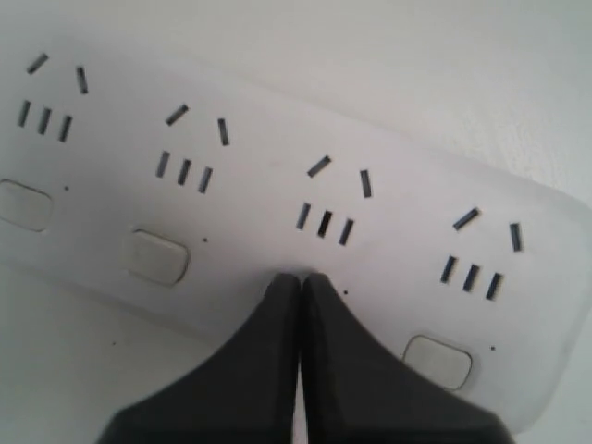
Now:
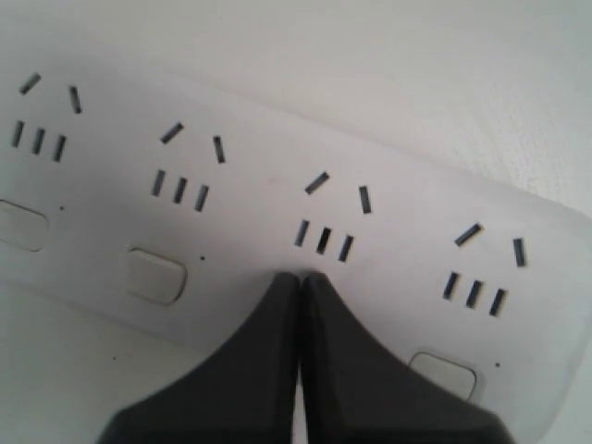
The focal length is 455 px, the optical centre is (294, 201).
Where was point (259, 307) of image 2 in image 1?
on the gripper
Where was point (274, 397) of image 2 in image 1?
on the gripper
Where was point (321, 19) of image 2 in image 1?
[325, 46]
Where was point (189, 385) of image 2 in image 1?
on the gripper
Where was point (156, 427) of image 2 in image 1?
on the gripper
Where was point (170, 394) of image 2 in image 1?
on the gripper
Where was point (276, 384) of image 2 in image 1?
on the gripper
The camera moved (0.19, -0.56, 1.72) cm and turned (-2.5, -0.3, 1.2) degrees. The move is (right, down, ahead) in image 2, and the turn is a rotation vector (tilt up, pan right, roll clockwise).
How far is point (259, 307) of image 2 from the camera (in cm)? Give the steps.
Match in image 1: it moves with the camera, so can't triangulate
Estimated depth ≈ 9.6 cm
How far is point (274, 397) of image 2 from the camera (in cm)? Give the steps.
Match in image 1: it moves with the camera, so can't triangulate
Estimated depth ≈ 6.1 cm
